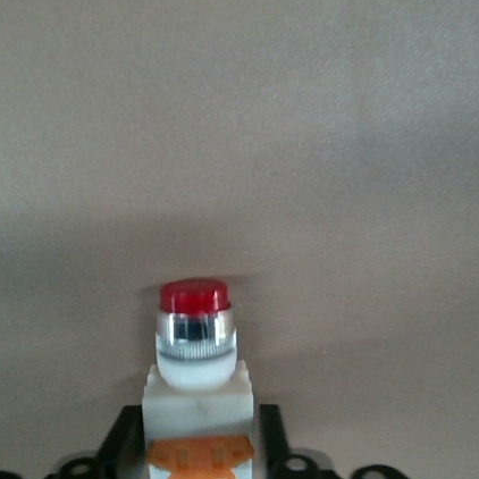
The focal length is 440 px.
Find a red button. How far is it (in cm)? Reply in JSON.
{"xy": [196, 295], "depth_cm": 14.3}
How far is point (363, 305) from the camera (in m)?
0.170
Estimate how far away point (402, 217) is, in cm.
16.4
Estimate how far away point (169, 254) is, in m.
0.161
